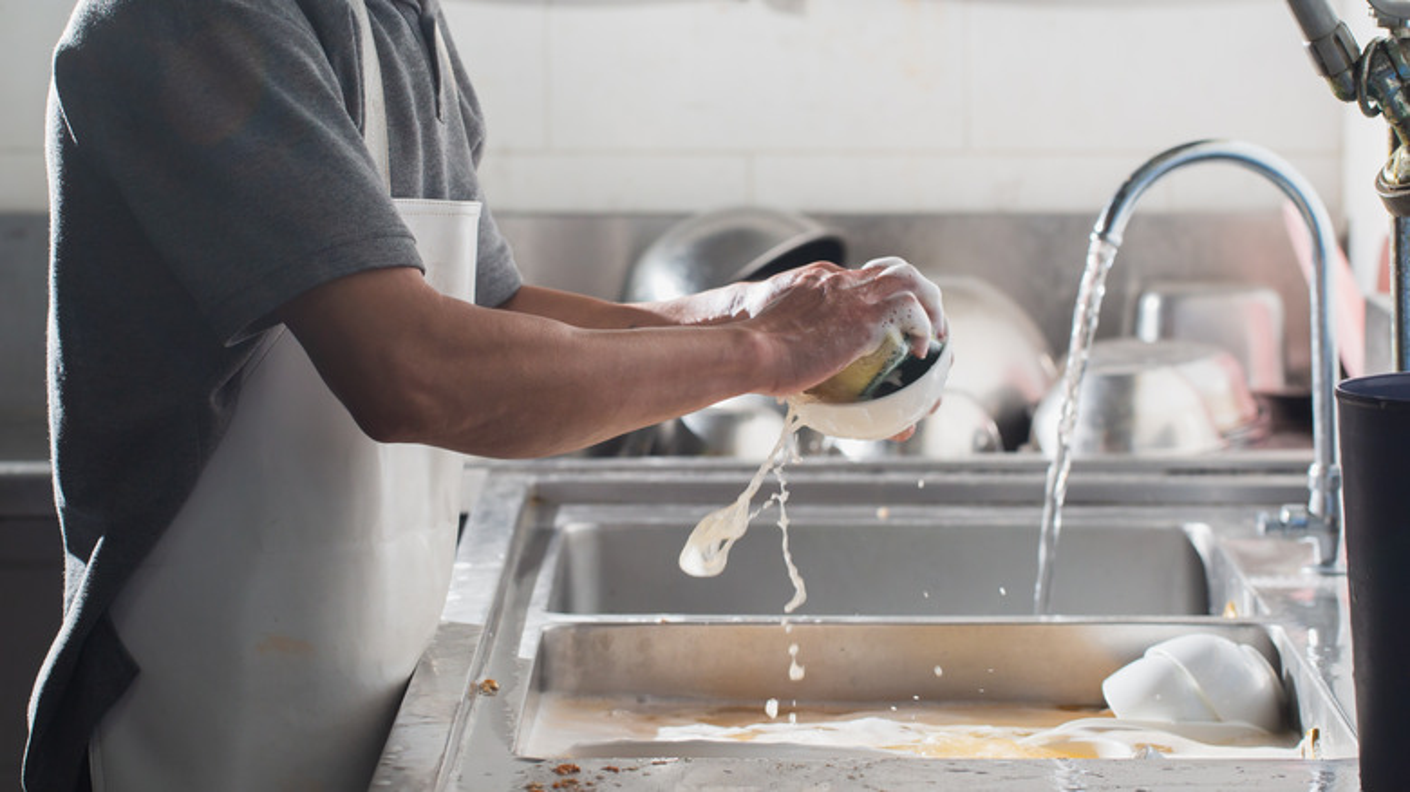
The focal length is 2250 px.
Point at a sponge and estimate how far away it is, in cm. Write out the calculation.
Location: (864, 371)
Edge pixels: (821, 400), (906, 342)
Size in the image = sqrt((906 - 821)**2 + (400 - 342)**2) = 103 px
Actual size ~ 8.3 cm
Depth = focal length * actual size / size in the image = 2250 * 8.3 / 103 = 181.3 cm
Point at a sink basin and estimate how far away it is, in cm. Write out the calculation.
Location: (855, 678)
Edge pixels: (530, 693), (1304, 678)
Size in the image = sqrt((1304 - 530)**2 + (693 - 678)**2) = 774 px
Actual size ~ 71.1 cm
Depth = focal length * actual size / size in the image = 2250 * 71.1 / 774 = 206.7 cm
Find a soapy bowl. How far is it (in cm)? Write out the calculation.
Location: (1197, 684)
Edge pixels: (1103, 682), (1280, 686)
Size in the image = sqrt((1280 - 1103)**2 + (686 - 682)**2) = 177 px
Actual size ~ 15.4 cm
Depth = focal length * actual size / size in the image = 2250 * 15.4 / 177 = 195.8 cm
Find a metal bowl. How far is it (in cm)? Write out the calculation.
Location: (1156, 402)
Edge pixels: (1034, 413), (1251, 396)
Size in the image = sqrt((1251 - 1034)**2 + (413 - 396)**2) = 218 px
Actual size ~ 26.2 cm
Depth = focal length * actual size / size in the image = 2250 * 26.2 / 218 = 270.4 cm
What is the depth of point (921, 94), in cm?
338.9
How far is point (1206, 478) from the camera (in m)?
2.506
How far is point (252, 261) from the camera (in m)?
1.561
